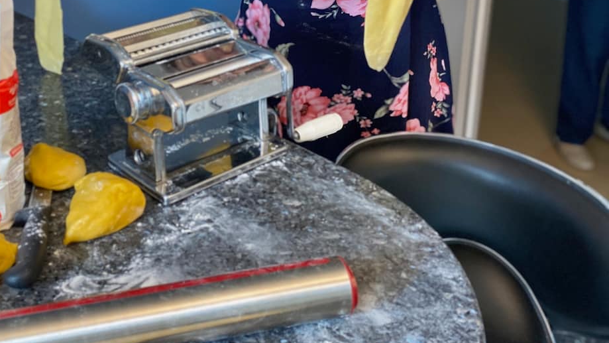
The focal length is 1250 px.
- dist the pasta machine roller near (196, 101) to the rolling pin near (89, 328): 0.263 meters
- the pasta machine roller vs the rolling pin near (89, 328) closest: the rolling pin
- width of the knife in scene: 0.024 meters
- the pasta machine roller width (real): 0.184 meters
